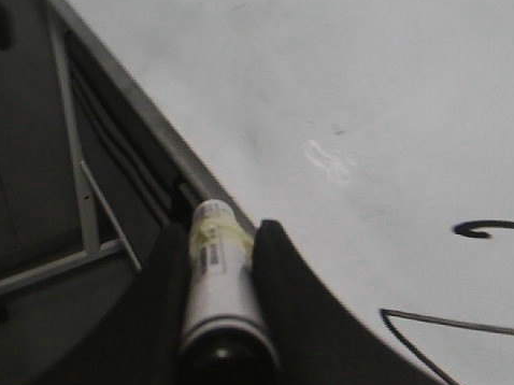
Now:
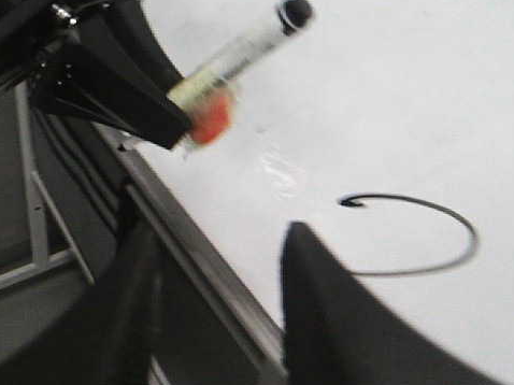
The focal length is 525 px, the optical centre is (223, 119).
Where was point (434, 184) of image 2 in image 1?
out of view
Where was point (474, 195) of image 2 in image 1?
out of view
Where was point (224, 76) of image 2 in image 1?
moved
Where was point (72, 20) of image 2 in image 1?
moved
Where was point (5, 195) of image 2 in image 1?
[56, 182]
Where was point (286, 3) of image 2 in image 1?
moved
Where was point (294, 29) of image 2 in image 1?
moved
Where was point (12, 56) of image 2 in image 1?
moved
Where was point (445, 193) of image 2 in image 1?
out of view
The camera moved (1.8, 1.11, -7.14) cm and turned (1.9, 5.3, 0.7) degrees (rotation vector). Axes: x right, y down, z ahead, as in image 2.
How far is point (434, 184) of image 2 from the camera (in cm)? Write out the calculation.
Match in image 1: out of view, so can't triangulate
Depth ≈ 35.1 cm
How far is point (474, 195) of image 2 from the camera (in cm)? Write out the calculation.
Match in image 1: out of view, so can't triangulate
Depth ≈ 33.6 cm
